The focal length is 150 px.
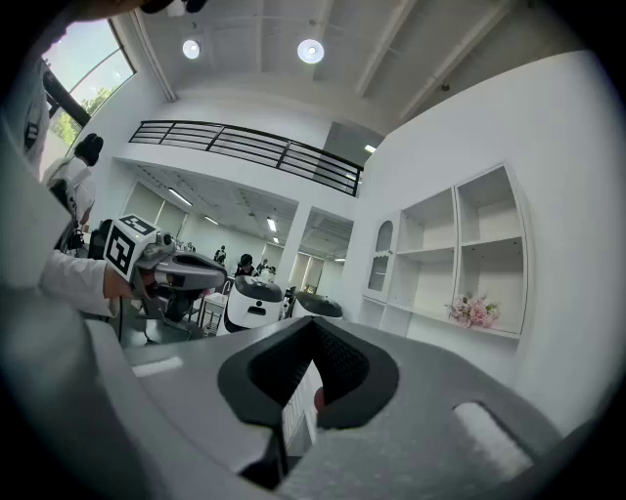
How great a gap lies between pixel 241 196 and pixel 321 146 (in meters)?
2.125

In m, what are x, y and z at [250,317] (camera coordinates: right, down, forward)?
(-0.578, 0.648, 1.221)

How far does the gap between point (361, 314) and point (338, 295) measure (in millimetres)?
1024

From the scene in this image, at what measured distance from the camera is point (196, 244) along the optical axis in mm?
5640

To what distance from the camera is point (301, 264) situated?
606.1 cm

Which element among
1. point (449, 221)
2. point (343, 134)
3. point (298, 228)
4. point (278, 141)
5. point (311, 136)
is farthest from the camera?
point (343, 134)

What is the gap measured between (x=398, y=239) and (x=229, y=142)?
3300 mm

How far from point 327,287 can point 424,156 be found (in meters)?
5.467

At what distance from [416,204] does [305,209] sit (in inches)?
66.36

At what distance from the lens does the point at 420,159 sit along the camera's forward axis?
1.095 metres

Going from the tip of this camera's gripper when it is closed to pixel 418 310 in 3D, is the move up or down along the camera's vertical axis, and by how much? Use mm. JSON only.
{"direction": "down", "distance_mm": 247}

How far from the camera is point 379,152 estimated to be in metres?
2.053

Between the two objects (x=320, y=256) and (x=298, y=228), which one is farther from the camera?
(x=320, y=256)

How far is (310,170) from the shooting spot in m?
2.569

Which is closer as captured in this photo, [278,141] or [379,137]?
[278,141]

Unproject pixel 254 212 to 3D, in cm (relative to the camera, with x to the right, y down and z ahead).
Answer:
(-163.0, -96.3, 386.0)

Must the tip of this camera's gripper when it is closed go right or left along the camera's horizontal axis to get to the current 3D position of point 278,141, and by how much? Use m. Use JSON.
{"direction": "left", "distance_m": 0.699}

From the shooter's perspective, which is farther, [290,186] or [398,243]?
[290,186]

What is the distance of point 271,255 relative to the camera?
6196 mm

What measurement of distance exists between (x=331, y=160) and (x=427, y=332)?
310.1 centimetres

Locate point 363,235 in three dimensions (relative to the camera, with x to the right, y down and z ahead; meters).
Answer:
(0.653, -0.152, 1.902)

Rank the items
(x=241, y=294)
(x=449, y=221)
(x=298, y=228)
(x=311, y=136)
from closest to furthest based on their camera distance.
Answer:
(x=449, y=221) < (x=241, y=294) < (x=298, y=228) < (x=311, y=136)

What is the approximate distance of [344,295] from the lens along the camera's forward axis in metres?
1.892

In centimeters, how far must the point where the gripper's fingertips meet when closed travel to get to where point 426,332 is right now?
100.8

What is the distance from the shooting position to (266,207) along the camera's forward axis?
3322mm

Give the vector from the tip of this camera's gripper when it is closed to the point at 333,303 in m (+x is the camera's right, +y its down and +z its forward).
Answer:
(0.208, 0.541, 1.397)

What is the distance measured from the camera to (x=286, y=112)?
9.578 feet
